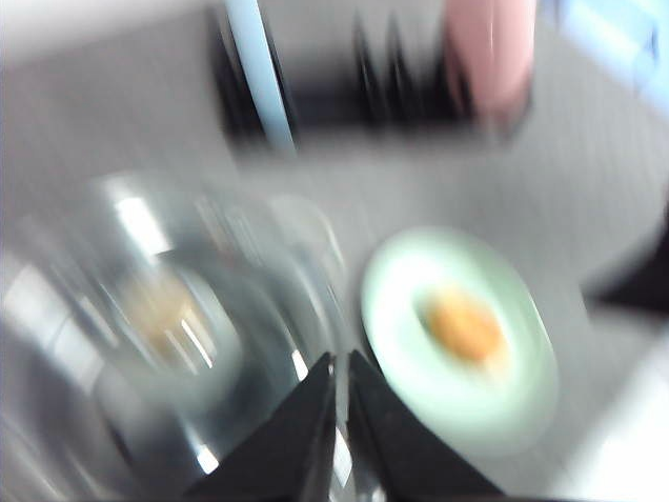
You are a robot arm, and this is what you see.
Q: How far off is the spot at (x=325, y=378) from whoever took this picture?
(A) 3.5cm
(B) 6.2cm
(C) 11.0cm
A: C
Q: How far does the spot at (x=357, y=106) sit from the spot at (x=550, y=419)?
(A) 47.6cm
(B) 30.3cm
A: A
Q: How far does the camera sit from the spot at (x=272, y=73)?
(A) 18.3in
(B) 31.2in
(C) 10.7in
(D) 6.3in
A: A
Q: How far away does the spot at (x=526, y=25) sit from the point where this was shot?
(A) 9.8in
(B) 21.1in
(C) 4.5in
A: B
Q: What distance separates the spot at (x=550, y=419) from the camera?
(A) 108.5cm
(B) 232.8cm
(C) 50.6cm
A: C
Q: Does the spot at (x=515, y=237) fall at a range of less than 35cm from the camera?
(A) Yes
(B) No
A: B
